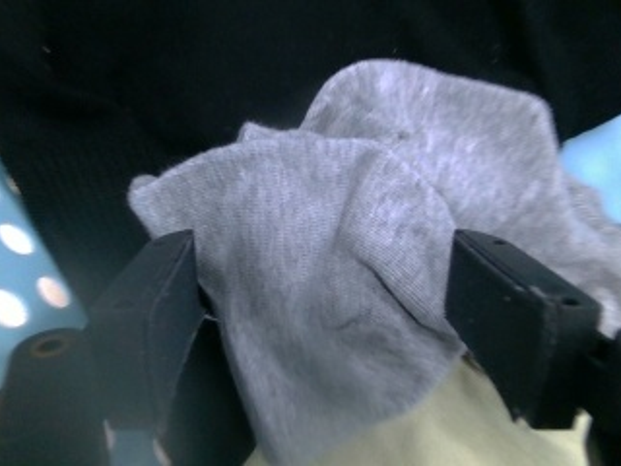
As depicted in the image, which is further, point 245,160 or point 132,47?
point 132,47

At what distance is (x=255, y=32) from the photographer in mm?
135

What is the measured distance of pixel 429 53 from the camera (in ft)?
0.436

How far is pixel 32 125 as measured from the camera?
0.103 meters

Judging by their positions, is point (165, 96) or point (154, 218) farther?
point (165, 96)

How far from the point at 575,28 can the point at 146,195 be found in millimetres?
139

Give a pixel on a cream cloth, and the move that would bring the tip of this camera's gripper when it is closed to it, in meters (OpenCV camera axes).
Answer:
[418,428], offset (0.035, 0.061, 0.034)

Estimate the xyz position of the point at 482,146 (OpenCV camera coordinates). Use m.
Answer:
(0.050, -0.025, 0.126)

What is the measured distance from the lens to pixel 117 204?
9.9 centimetres

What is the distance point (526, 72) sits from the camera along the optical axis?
13.3cm

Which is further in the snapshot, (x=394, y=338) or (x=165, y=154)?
(x=165, y=154)

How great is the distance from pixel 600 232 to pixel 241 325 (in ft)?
0.327

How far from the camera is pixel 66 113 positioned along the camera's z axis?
0.112 m

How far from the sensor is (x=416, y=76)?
0.129 meters

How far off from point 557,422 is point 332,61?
0.368 ft

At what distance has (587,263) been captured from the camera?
0.361 ft

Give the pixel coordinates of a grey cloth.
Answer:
[340, 241]

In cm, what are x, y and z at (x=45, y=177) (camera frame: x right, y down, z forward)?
(-6.8, -1.4, 10.3)

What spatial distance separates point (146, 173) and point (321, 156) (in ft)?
0.180
